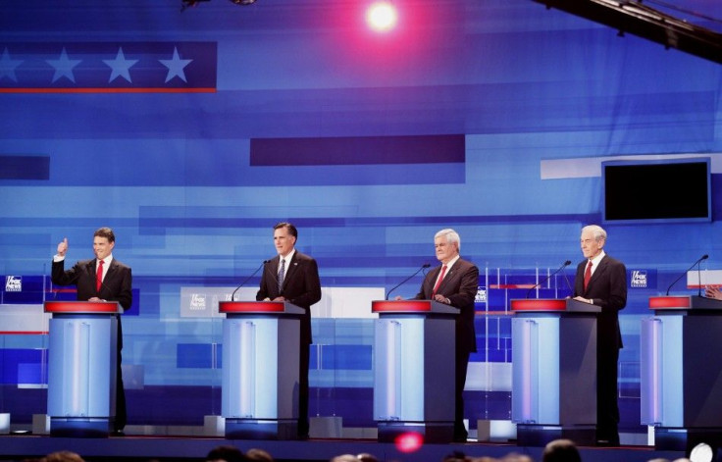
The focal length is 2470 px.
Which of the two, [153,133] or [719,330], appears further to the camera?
[153,133]

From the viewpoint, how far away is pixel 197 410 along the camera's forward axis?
883 inches

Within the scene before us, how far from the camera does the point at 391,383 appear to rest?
17.5m

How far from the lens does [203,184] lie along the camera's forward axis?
22750 millimetres

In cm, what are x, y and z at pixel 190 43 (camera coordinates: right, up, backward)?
(-159, 175, -2305)

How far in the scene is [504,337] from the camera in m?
21.6

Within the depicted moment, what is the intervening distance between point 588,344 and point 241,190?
5.97 m

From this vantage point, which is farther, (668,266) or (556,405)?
(668,266)

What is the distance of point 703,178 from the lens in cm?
2073

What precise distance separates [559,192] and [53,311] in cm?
520

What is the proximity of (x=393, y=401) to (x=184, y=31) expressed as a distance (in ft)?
21.7

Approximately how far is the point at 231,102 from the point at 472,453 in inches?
258

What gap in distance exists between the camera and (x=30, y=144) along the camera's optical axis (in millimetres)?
23375

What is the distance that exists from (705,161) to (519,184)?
1.80 m

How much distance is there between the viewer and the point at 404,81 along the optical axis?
878 inches

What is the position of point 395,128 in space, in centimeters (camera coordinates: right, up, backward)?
(31, 93, -2234)

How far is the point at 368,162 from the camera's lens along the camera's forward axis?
2239 centimetres

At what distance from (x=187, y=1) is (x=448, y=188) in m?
3.25

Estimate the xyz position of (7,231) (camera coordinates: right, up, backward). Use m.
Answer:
(-3.32, 0.00, -23.25)

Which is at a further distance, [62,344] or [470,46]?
[470,46]

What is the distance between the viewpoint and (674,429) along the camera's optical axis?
16.9 m
